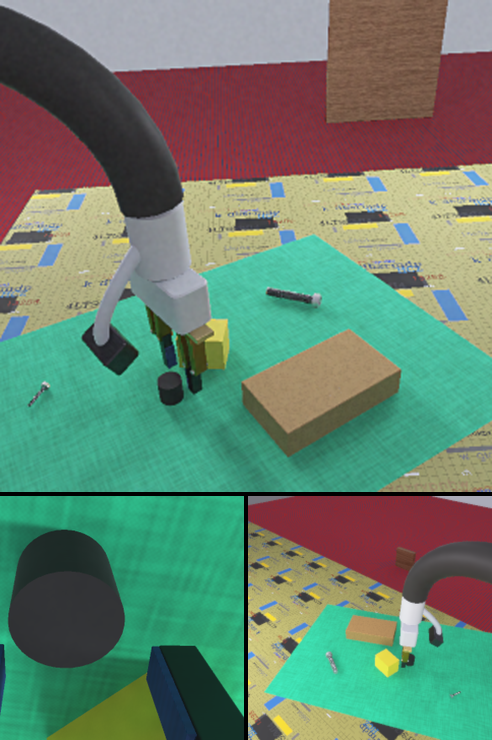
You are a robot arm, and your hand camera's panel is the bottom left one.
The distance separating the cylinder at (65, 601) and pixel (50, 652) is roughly 14 mm.
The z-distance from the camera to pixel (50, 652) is 88 mm.
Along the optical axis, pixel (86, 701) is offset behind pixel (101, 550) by 34 mm.
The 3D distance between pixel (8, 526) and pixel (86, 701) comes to 67 mm.
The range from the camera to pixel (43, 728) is 137 mm.
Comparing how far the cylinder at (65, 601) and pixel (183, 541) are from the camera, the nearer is the cylinder at (65, 601).
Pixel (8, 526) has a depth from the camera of 93 mm.
